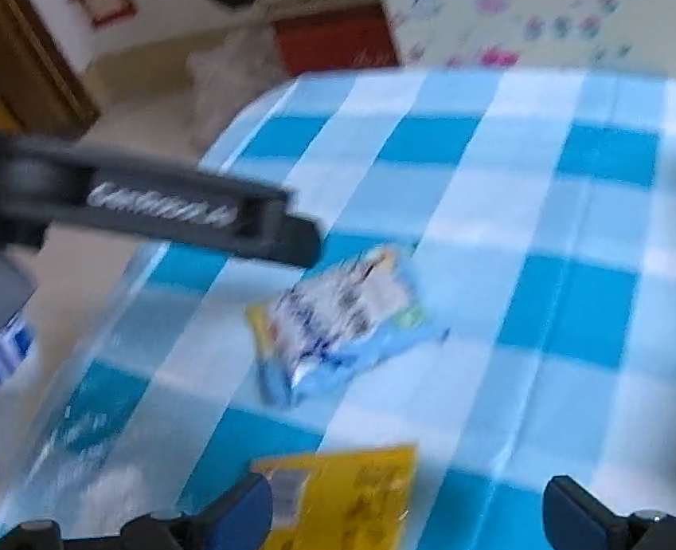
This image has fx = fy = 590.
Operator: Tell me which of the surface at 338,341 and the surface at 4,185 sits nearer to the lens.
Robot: surface at 4,185
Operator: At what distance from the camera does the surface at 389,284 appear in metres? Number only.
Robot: 0.265
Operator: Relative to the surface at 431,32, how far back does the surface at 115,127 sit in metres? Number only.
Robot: 0.831
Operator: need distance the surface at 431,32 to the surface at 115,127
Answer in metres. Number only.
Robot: 1.012
